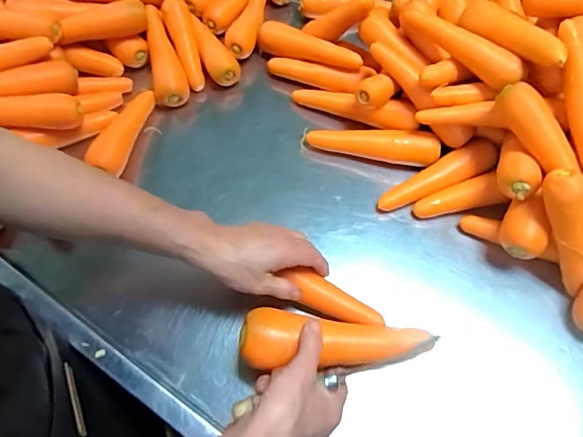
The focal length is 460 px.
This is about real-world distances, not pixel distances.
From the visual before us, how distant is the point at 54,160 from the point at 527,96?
0.50m

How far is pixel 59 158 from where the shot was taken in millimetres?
424

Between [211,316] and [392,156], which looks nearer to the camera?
[211,316]

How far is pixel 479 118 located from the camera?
0.57 meters

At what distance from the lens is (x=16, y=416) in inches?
13.98

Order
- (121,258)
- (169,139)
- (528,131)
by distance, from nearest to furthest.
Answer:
1. (528,131)
2. (121,258)
3. (169,139)

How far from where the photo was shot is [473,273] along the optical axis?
57.0 centimetres

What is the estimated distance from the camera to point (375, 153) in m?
0.64

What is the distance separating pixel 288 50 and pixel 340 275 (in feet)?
1.24

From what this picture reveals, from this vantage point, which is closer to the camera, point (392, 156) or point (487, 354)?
point (487, 354)

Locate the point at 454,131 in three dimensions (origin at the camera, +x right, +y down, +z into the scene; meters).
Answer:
(0.218, -0.117, 0.600)

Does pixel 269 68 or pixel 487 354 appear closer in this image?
pixel 487 354

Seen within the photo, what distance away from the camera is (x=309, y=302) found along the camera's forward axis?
1.672ft

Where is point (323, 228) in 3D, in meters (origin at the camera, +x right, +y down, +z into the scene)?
(0.042, 0.011, 0.597)

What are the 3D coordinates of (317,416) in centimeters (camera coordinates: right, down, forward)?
(2.2, 16.6, 40.6)

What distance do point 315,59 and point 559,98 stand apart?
34.7 centimetres

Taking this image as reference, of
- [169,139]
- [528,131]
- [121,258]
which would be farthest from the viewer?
[169,139]

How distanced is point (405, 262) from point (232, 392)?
0.822 feet

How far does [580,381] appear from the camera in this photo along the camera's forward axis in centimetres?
51.6

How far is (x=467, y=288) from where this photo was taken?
1.846ft

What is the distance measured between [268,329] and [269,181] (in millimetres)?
238

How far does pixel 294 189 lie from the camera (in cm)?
62.8

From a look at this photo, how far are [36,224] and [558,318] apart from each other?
0.57 meters
